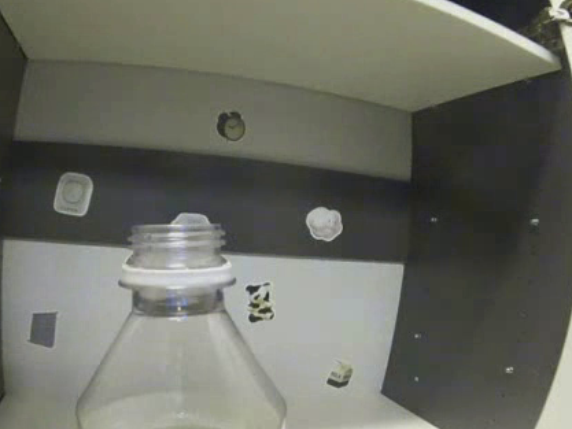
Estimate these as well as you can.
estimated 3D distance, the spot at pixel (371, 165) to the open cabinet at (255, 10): 29 cm
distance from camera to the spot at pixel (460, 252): 48 cm
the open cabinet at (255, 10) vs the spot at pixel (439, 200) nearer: the open cabinet at (255, 10)
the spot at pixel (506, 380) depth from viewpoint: 37 cm
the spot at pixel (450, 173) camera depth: 52 cm
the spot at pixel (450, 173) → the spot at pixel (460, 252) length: 11 cm
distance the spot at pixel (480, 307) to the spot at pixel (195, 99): 41 cm
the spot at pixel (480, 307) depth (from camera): 43 cm
